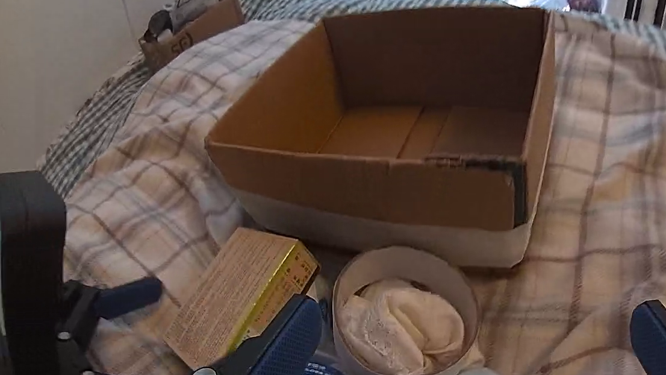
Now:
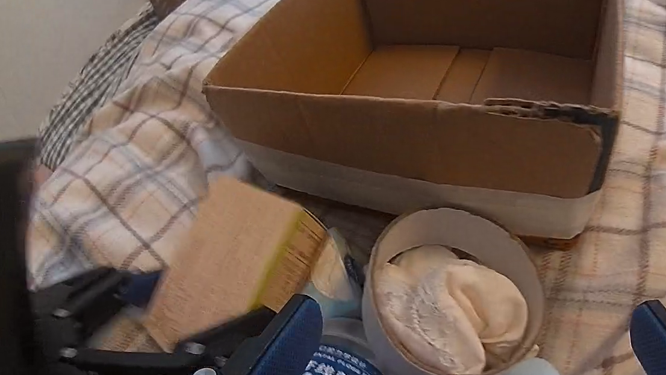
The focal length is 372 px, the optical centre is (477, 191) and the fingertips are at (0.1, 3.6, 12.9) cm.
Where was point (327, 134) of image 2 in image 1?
[307, 185]
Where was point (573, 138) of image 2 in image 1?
[492, 183]
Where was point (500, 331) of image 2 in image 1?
[442, 344]
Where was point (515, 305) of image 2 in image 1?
[452, 322]
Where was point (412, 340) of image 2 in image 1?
[366, 351]
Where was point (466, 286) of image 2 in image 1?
[403, 306]
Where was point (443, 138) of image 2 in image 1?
[397, 188]
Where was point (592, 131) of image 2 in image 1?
[504, 176]
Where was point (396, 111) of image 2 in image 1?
[360, 166]
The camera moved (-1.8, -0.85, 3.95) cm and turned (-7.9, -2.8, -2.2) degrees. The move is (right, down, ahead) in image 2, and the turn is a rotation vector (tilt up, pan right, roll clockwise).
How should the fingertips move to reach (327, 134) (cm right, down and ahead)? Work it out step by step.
Match in image 1: (307, 185)
Lens distortion: small
Corrected for the turn = (307, 185) rotated by (7.9, 2.8, 2.2) degrees = (328, 128)
Parallax in y = 128 - 134 = -6 px, too small to triangulate
Depth: about 15.8 cm
Right of the camera: about -6.8 cm
Down from the camera: about -2.6 cm
Offset = (right, down, depth) - fingertips = (-6.8, -2.6, 15.8) - (0.1, 3.6, 12.9) = (-6.9, -6.2, 2.9) cm
Would closing now pinch that exact spot? no
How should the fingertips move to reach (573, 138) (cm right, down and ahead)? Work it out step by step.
Match in image 1: (492, 183)
Lens distortion: small
Corrected for the turn = (492, 183) rotated by (7.9, 2.8, 2.2) degrees = (512, 132)
Parallax in x = 512 - 573 = -61 px
Pixels from centre = 512 - 477 = 35 px
Depth = (focal length * move right - pixels from centre * move ahead) / parallax = (372 * (-1.8) - 35 * 3.95) / (-61) = (-669.6 - 138.25) / (-61) = -807.85 / (-61) = 13.2 cm
Right of the camera: about 3.5 cm
Down from the camera: about -2.0 cm
Offset = (right, down, depth) - fingertips = (3.5, -2.0, 13.2) - (0.1, 3.6, 12.9) = (3.4, -5.6, 0.3) cm
Would closing now pinch that exact spot? no
